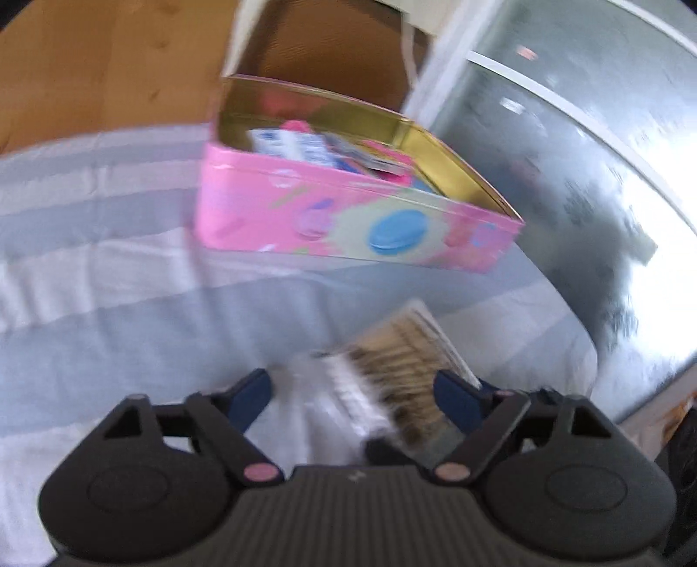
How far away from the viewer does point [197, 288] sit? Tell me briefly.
It's about 0.173 metres away.
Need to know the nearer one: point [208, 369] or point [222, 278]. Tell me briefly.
The closer one is point [208, 369].
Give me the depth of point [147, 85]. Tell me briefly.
Maybe 0.297 metres.
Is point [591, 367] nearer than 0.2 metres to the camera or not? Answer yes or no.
no
